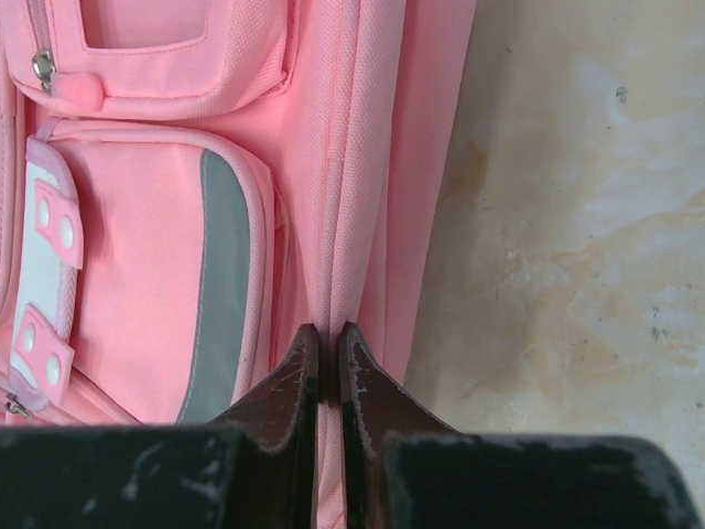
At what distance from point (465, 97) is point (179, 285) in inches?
5.23

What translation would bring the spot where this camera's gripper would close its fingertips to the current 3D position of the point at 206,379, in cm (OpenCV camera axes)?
(-4.4, 1.8, 1.2)

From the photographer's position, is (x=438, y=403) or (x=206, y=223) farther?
(x=438, y=403)

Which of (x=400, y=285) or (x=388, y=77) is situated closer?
(x=388, y=77)

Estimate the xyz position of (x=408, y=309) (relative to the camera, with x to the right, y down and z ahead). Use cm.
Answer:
(2.0, 1.6, 17.1)

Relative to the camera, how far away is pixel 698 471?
15.9cm

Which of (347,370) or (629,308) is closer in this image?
(347,370)

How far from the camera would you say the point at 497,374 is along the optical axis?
0.190 m

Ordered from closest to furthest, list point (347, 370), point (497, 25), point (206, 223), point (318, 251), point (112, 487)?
point (112, 487)
point (347, 370)
point (318, 251)
point (206, 223)
point (497, 25)

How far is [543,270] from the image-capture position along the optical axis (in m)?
0.180

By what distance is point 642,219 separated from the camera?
16.4 cm

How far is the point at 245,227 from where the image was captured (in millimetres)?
147

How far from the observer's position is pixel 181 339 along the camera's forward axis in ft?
0.555

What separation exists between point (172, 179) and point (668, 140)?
0.557 ft

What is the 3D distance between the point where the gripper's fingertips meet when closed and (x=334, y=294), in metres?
0.022

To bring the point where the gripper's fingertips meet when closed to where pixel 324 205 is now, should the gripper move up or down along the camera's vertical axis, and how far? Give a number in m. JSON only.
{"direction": "up", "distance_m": 0.037}

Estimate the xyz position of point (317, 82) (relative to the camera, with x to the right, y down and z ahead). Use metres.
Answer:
(-0.009, -0.049, 0.127)

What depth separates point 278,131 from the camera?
0.507 ft

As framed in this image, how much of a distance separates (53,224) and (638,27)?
0.232 m

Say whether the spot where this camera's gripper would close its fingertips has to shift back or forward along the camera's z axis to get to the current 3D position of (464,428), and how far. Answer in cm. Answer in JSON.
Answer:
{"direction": "forward", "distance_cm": 4.8}

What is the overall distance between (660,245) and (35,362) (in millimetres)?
253

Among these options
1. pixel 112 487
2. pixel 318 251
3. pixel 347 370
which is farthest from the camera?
pixel 318 251

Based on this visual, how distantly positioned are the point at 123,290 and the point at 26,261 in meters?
0.061

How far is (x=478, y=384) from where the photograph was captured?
194 millimetres

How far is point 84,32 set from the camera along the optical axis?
17.6cm

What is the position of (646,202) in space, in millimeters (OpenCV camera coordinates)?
(101, -21, 164)

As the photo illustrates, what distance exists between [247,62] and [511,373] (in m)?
0.147
